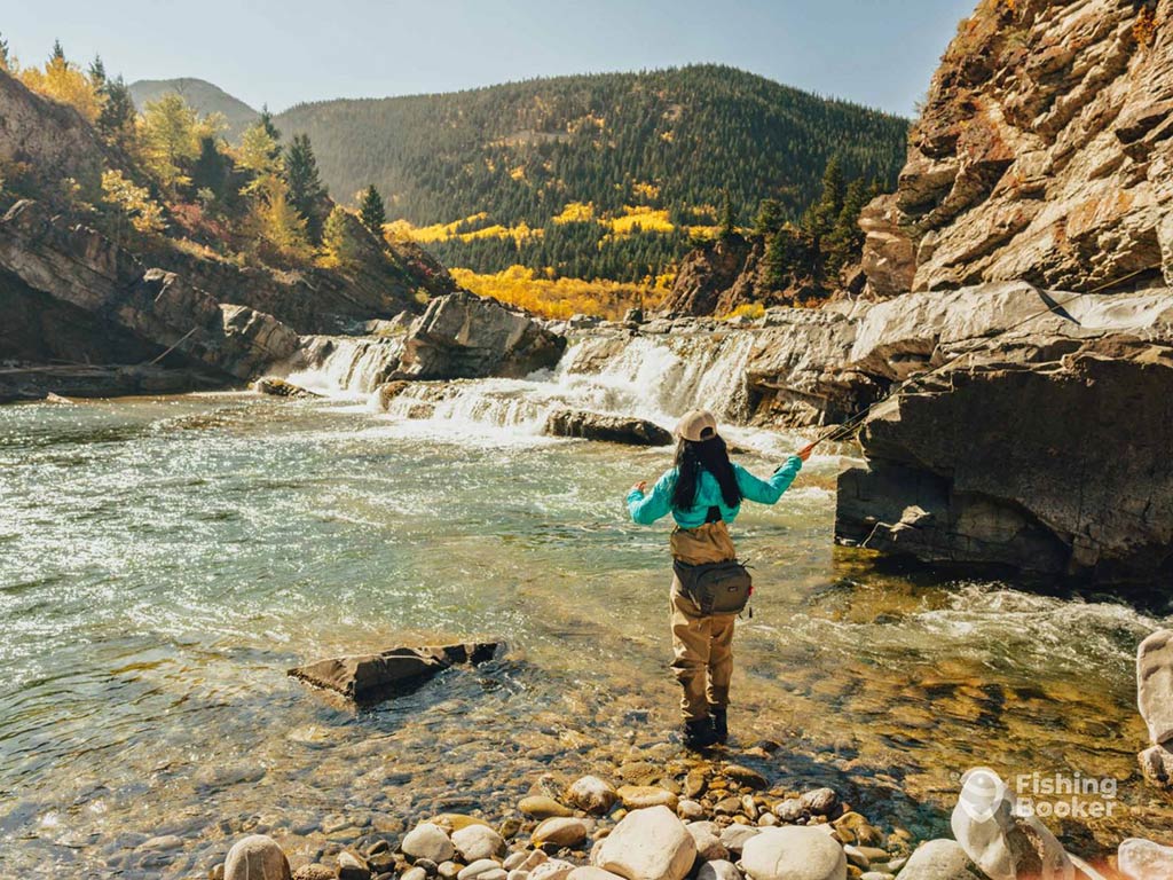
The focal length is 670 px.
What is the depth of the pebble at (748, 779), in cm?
441.0
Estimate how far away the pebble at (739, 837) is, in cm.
369.7
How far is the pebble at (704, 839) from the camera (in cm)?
352.7
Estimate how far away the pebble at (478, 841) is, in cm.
368.8
